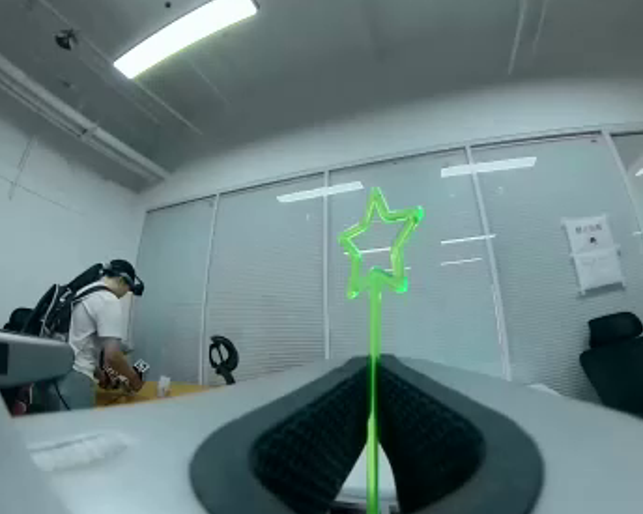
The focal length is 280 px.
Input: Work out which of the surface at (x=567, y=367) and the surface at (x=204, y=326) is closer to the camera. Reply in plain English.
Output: Of the surface at (x=567, y=367) and the surface at (x=204, y=326), the camera is closer to the surface at (x=567, y=367).
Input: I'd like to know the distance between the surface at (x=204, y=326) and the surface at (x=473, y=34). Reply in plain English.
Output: The distance from the surface at (x=204, y=326) to the surface at (x=473, y=34) is 3.60 meters.
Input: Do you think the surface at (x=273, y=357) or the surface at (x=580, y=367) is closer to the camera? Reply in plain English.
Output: Depth-wise, of the surface at (x=273, y=357) and the surface at (x=580, y=367), the nearer is the surface at (x=580, y=367).
